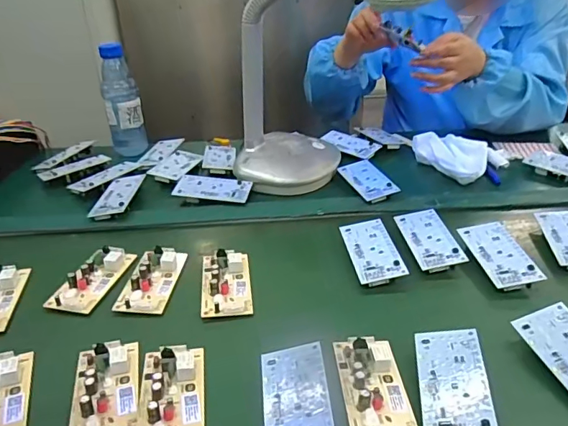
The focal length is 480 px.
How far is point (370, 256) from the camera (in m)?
0.580
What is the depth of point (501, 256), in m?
0.562
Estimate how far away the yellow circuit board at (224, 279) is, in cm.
55.7
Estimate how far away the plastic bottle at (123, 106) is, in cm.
86.9
